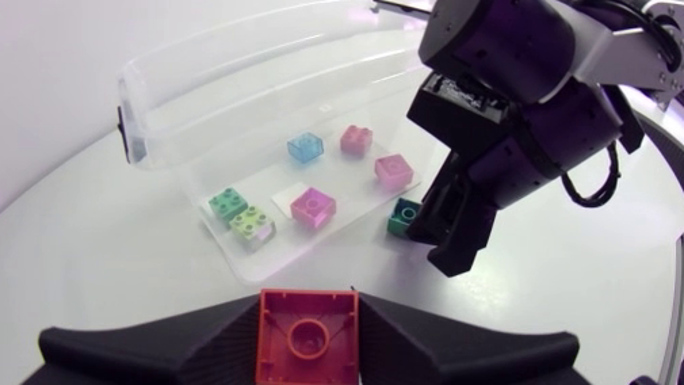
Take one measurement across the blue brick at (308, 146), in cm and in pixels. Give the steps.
True span ≈ 2.2 cm
Edges: (290, 156), (322, 140)
Span in the image = √((322 - 290)² + (156 - 140)²) = 36 px
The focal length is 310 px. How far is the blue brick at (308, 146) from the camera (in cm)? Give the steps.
Distance from the camera = focal length · true span / span in the image = 310 · 2.2 / 36 = 18.9 cm
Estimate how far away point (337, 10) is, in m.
0.286
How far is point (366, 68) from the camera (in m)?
0.147
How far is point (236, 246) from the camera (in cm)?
29.6
